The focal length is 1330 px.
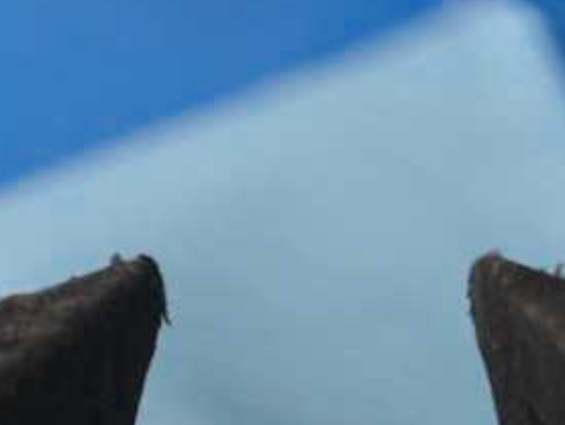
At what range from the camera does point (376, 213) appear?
0.365m

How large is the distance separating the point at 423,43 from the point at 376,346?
10.4cm

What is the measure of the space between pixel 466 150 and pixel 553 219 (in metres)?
0.034

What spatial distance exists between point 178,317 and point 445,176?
84mm

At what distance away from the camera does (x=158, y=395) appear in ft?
1.092

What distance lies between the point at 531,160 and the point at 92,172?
4.94 inches

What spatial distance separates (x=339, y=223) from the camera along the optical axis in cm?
36.4

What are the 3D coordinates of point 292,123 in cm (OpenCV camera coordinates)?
(0.3, -2.6, 38.7)

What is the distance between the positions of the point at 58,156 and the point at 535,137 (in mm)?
140

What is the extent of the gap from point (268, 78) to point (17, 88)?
79 mm

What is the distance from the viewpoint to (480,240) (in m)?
0.355

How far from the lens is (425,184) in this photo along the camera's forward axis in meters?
0.368

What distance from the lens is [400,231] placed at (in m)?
0.360

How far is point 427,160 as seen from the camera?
1.223 feet

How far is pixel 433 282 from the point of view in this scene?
0.349 metres

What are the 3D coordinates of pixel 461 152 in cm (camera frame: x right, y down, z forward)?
(5.1, -1.7, 37.2)

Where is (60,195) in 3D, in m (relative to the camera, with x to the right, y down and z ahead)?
(-0.063, -0.005, 0.381)

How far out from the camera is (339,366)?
1.110ft
